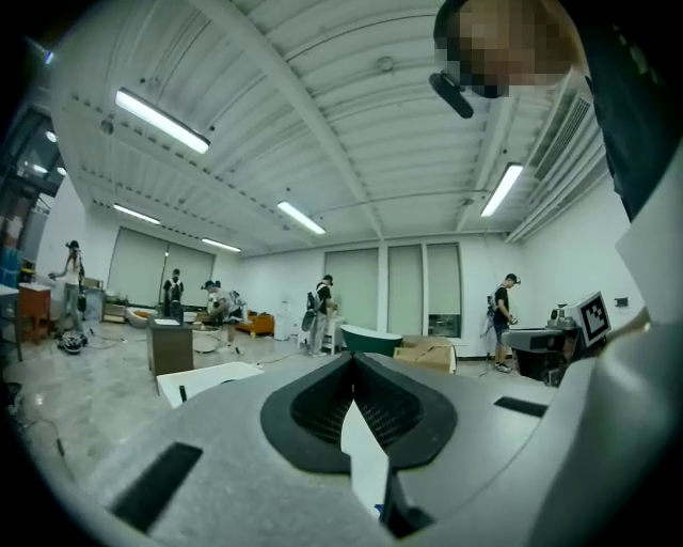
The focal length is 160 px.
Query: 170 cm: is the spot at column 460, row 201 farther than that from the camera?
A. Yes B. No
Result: A. Yes
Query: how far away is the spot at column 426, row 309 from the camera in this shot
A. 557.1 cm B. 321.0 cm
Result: B. 321.0 cm
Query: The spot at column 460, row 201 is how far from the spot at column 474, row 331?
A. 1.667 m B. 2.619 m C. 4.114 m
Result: B. 2.619 m
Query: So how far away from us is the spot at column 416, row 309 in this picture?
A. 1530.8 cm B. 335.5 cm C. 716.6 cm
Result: B. 335.5 cm
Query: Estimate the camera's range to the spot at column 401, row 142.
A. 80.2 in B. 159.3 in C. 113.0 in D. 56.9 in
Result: D. 56.9 in
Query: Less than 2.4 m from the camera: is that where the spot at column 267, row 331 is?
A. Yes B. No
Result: B. No
